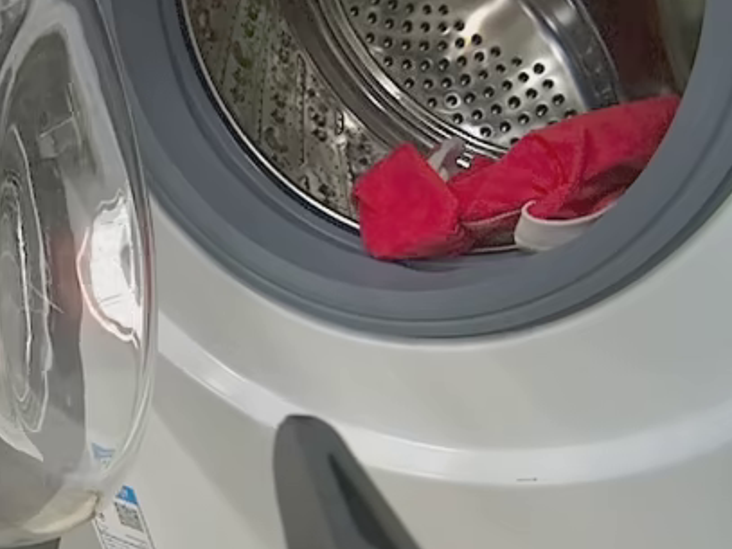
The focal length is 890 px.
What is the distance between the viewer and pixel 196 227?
1.725ft

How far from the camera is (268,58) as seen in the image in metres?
0.787

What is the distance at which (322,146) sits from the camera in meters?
0.802

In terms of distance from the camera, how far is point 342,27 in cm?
85.1

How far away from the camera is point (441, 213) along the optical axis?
518 mm

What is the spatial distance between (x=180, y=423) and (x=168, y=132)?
197 millimetres

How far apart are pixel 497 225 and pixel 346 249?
8.9cm

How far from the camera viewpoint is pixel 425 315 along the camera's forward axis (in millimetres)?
485

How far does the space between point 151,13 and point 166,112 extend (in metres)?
0.056

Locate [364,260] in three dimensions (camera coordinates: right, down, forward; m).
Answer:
(-0.002, -0.008, 0.539)

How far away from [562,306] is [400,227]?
0.388 feet

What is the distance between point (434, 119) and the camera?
33.13 inches

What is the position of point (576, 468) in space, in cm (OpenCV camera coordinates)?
(9.8, 9.5, 47.3)

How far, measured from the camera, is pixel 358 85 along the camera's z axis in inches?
34.25

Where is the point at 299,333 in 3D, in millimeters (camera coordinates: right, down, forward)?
(-37, 34, 528)

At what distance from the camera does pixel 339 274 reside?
1.687ft

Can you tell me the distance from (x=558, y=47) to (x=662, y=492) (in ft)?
1.360
